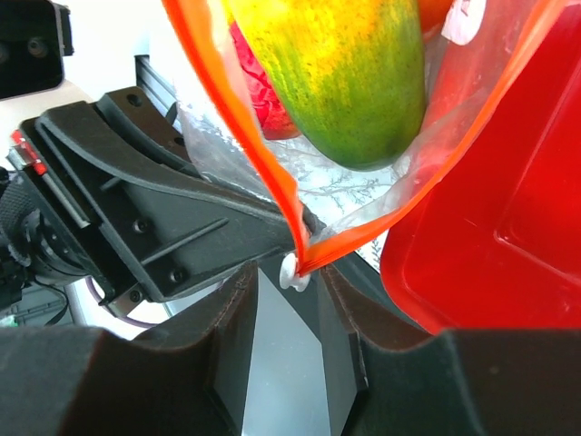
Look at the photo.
Is the point at (215, 226) nearer the camera than the point at (279, 369), or is it the reverse?
The point at (215, 226)
Determine whether the red-green-yellow mango @ (345, 82) or the point at (452, 290) is closer to the camera.
The red-green-yellow mango @ (345, 82)
